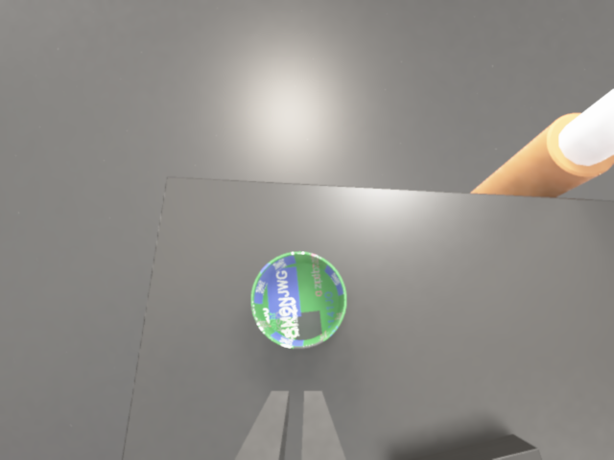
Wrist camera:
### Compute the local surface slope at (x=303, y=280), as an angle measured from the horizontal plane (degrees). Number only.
0

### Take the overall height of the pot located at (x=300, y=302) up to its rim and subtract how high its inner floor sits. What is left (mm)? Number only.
48

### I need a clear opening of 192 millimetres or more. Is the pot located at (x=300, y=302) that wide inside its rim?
No.

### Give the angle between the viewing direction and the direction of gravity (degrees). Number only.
13

